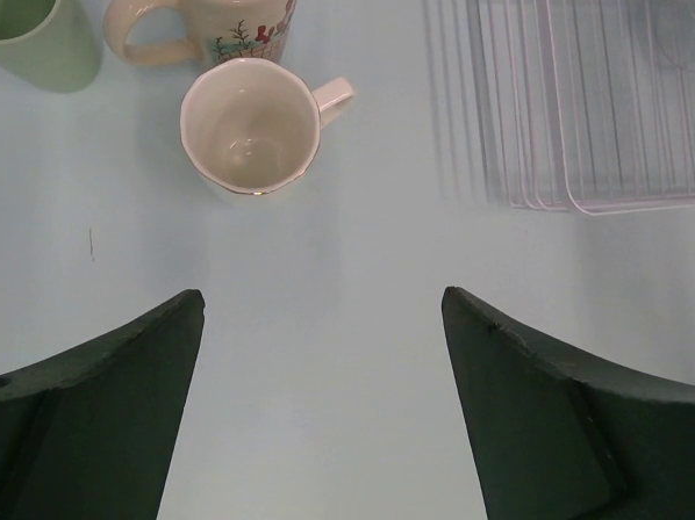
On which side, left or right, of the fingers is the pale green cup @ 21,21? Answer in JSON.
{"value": "left"}

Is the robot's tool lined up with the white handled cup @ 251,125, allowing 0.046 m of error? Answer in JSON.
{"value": false}

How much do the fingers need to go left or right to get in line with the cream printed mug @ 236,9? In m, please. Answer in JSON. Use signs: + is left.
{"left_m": 0.049}

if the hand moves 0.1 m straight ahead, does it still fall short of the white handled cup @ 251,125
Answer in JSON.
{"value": true}

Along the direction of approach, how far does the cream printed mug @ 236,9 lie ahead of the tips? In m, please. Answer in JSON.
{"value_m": 0.184}

